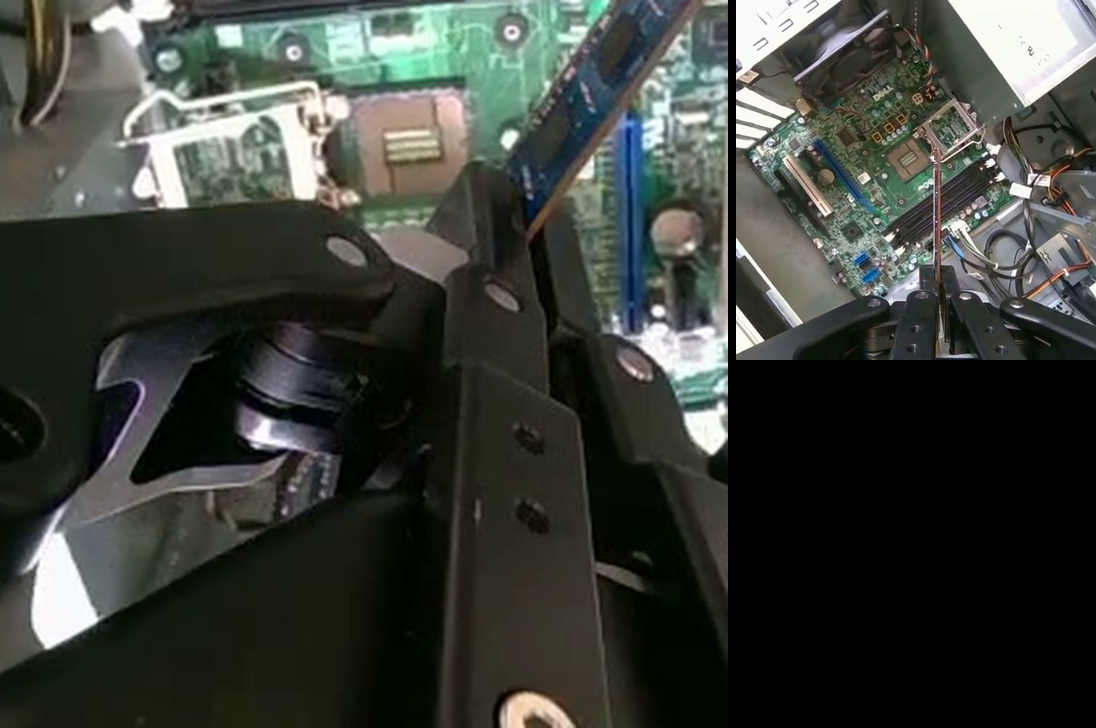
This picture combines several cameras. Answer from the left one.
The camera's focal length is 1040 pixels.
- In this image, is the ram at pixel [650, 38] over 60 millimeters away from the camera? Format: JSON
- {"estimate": true}
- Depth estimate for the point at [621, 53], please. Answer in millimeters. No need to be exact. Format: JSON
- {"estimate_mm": 145}
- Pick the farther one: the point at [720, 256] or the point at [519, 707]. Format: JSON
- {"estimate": "point at [720, 256]"}
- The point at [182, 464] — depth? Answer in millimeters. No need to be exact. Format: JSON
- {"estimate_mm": 105}
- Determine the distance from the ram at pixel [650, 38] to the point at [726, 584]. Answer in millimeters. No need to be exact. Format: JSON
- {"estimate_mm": 86}
